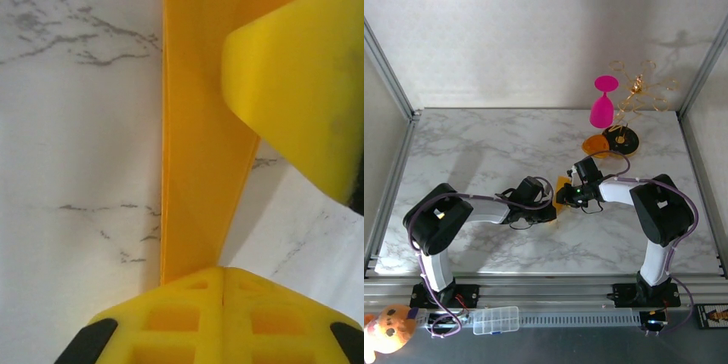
Specify the displacement of the fingertips to the paper located at (196, 150), resolved along the gripper's left-right, up-down and forward-back axes. No need to be exact. -> left 1 cm; up 4 cm; forward 1 cm
